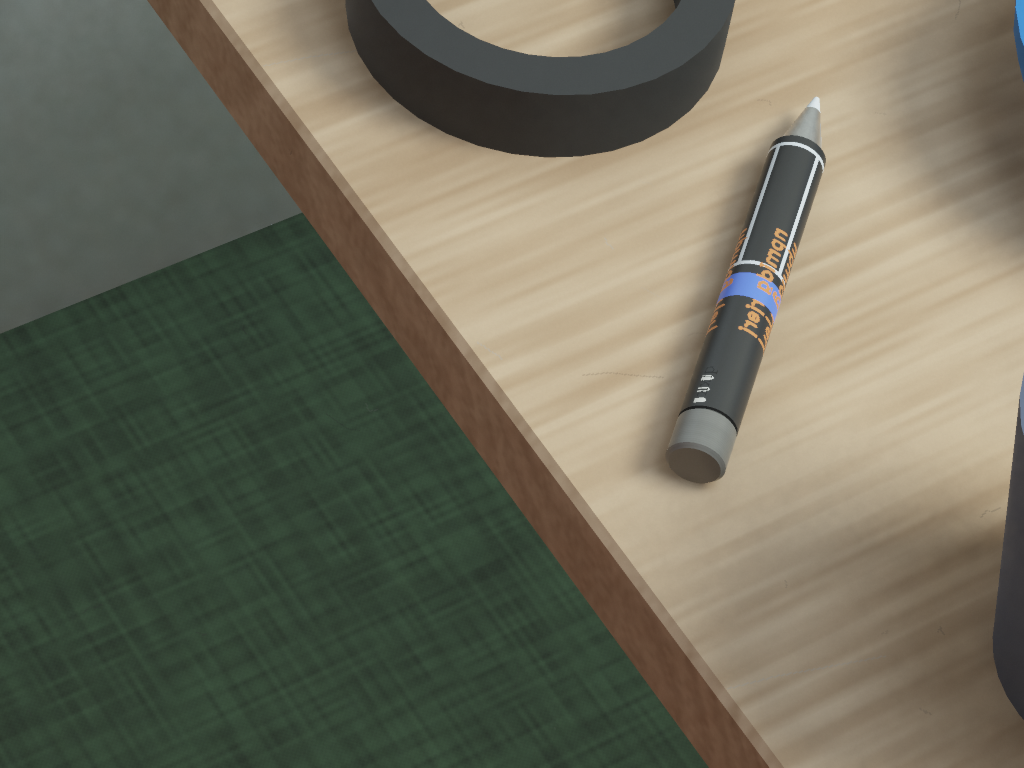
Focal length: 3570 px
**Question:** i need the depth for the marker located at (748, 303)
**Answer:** around 87.7cm

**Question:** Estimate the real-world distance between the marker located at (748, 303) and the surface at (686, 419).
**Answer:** around 3.9cm

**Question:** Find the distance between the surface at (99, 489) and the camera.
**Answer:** around 158.5cm

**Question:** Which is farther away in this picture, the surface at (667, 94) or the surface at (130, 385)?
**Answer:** the surface at (130, 385)

